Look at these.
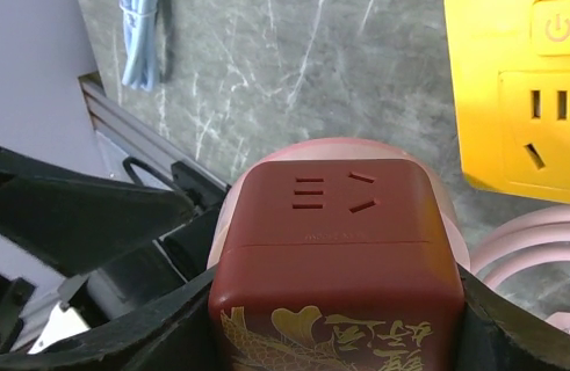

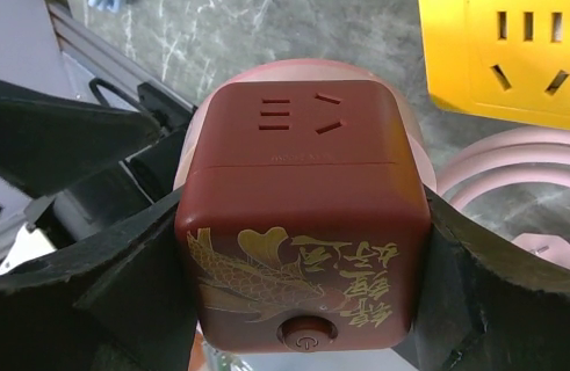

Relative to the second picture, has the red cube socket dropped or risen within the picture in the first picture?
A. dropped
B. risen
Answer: A. dropped
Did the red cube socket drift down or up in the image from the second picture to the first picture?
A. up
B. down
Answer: B. down
